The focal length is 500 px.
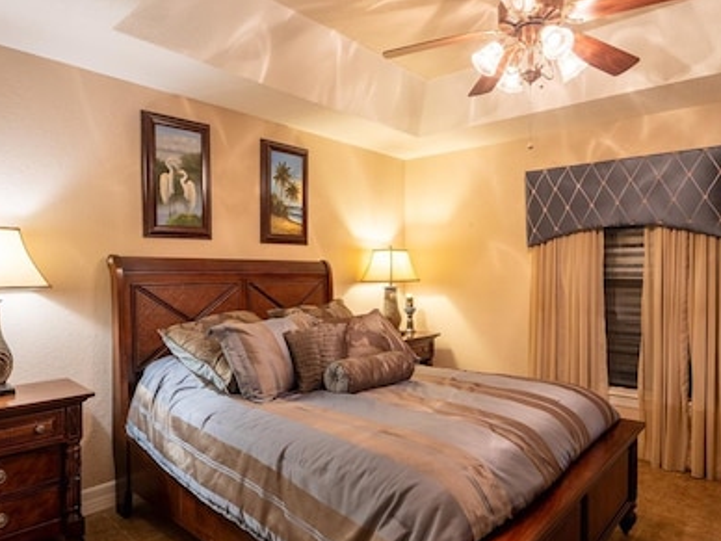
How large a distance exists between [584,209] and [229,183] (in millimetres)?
2613

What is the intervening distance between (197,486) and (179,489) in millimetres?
271

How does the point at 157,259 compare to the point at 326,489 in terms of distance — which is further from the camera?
the point at 157,259

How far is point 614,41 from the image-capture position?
3116 millimetres

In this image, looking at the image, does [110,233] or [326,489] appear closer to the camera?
[326,489]

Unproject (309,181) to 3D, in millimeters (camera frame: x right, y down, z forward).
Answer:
(-409, -729, 4127)

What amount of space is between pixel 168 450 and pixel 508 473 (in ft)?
5.36

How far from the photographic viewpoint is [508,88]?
2.52 meters

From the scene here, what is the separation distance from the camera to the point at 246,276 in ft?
11.6

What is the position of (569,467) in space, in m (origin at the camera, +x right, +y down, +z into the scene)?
(0.85, 0.80, 2.00)

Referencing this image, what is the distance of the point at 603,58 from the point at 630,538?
2.38 metres

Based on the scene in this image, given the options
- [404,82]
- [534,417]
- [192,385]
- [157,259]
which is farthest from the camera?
[404,82]

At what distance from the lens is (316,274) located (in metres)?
4.03

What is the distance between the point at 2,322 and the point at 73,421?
2.22 feet

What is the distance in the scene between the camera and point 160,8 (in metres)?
2.53

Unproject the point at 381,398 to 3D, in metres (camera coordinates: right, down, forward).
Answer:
(0.11, 0.61, 2.36)

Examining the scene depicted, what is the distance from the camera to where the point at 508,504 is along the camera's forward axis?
5.16 ft

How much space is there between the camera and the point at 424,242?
4.85 m

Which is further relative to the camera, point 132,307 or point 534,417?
point 132,307

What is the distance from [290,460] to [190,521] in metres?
0.92

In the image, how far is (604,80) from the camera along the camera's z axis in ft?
10.4

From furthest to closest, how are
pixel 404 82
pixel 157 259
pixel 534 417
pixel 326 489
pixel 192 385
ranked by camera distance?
pixel 404 82 → pixel 157 259 → pixel 192 385 → pixel 534 417 → pixel 326 489

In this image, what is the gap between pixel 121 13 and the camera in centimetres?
237
